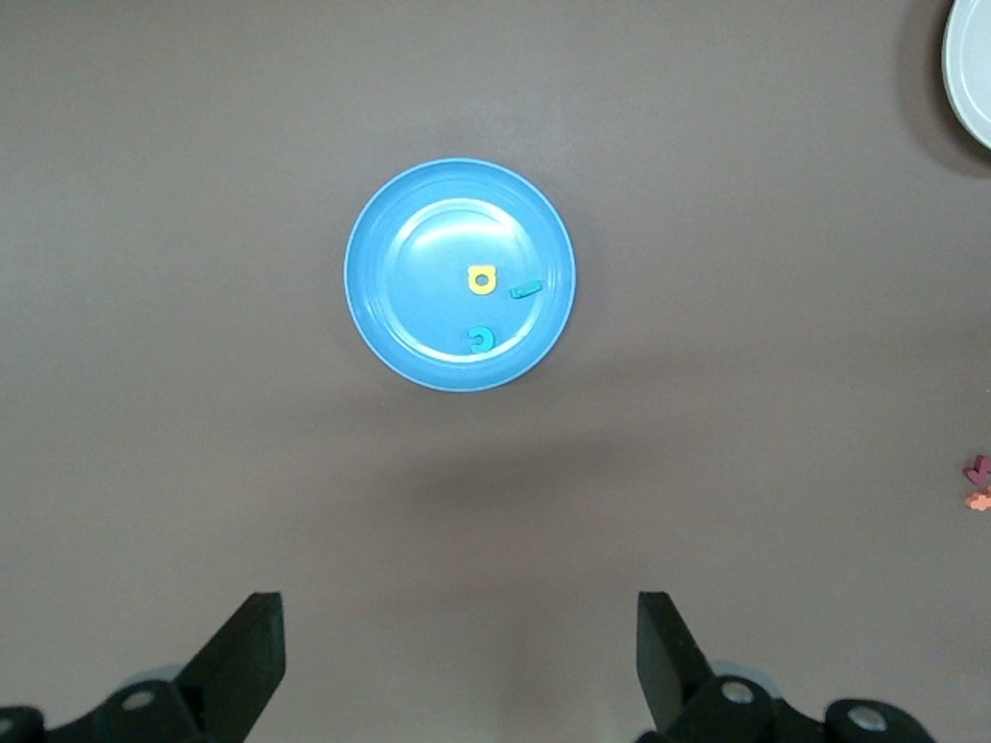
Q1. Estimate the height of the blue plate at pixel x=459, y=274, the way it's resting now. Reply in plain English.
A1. I'd say 0.6 inches.

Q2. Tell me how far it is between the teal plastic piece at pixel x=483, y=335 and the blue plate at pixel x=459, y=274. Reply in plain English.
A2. I get 2.3 inches.

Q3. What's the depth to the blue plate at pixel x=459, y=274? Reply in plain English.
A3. 20.9 inches or so.

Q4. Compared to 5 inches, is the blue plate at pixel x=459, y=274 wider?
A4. yes

